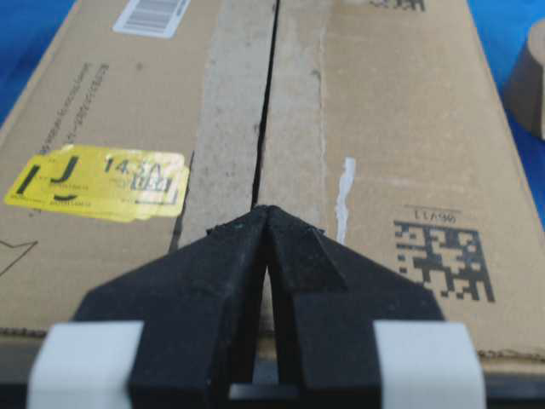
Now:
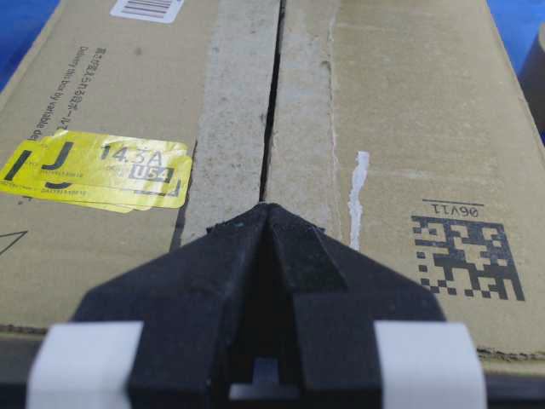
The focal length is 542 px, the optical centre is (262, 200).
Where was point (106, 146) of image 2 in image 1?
[110, 159]
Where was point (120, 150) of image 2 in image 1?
[122, 162]
